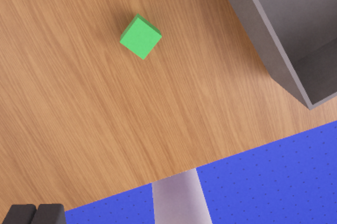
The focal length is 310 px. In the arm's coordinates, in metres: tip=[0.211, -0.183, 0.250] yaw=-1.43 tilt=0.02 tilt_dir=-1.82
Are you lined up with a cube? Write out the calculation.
Cube: pixel (140, 36)
Where the gripper would land: (111, 21)
Offset right in the picture ~ 0.031 m
Offset up in the picture ~ -0.010 m
Picture right, in the arm's axes = (cos(yaw), sin(yaw)) = (cos(-1.43), sin(-1.43)) = (0.140, -0.990)
Picture up, in the arm's axes = (-sin(yaw), cos(yaw)) = (0.990, 0.140)
Move = offset right * picture right + offset up * picture up = 0.031 * (0.140, -0.990) + (-0.010) * (0.990, 0.140) = (-0.006, -0.032) m
New position = tip + move = (0.211, -0.183) + (-0.006, -0.032) = (0.205, -0.215) m
Length of the move = sqrt((-0.006)**2 + (-0.032)**2) = 0.033 m
Lined up (within 0.02 m)? 0.033 >= 0.02, so no
